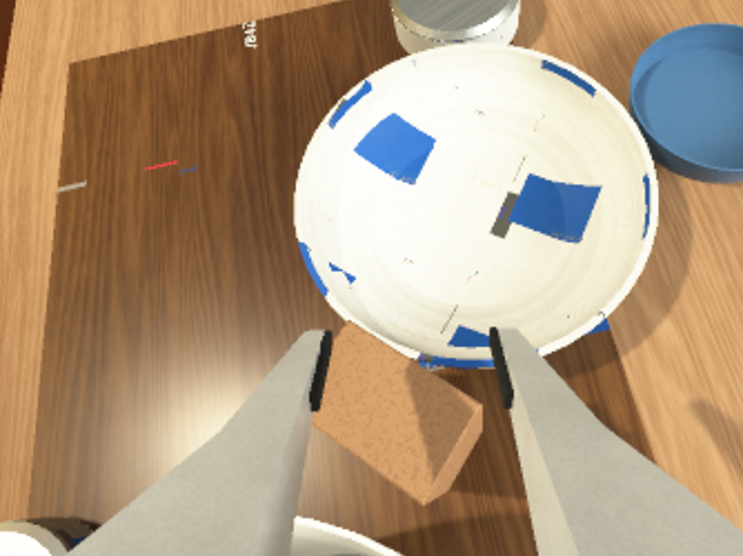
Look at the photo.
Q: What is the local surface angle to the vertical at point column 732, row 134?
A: 90°
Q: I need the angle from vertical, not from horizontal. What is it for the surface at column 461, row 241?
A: 90°
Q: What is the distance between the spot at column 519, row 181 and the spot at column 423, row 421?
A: 0.189 meters
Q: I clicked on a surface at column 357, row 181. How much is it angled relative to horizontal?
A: 36°
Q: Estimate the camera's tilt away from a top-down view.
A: 22°
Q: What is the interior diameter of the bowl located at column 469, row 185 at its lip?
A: 0.178 meters
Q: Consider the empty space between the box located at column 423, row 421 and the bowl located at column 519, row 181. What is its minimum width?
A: 0.005 meters
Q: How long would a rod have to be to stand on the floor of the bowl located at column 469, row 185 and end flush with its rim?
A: 0.041 meters
